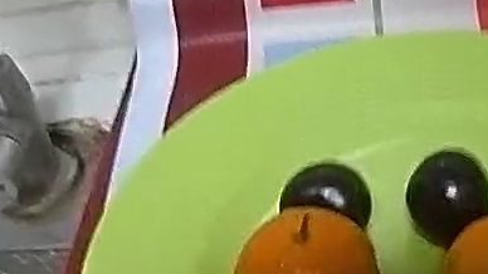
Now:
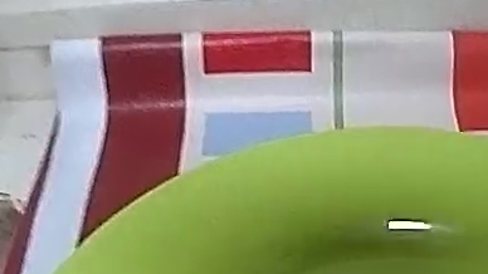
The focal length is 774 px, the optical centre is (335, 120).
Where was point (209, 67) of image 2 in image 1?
[266, 3]
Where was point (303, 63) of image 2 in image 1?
out of view
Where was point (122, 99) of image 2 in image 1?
[192, 36]
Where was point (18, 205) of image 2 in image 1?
[105, 126]
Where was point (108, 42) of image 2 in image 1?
out of view
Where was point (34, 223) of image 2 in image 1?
[119, 138]
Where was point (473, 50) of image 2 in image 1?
out of view
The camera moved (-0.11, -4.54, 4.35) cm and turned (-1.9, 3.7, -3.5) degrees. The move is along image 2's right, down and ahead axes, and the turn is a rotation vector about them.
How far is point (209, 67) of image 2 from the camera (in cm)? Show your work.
Same point in image 1: (266, 3)
Lens distortion: small
With the camera's turn undone = (266, 3) rotated by (1.9, -3.7, 3.5) degrees = (223, -30)
Disparity in y = -30 - 67 = -97 px
Pixels from centre = -30 - 120 = -150 px
Depth = (focal length * move down - pixels from centre * move ahead) / disparity = (774 * (-4.54) - (-150) * 4.35) / (-97) = (-3513.96 - (-652.5)) / (-97) = -2861.46 / (-97) = 29.5 cm
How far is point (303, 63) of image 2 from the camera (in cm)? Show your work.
Same point in image 1: out of view, so can't triangulate
Estimated depth ≈ 29.3 cm
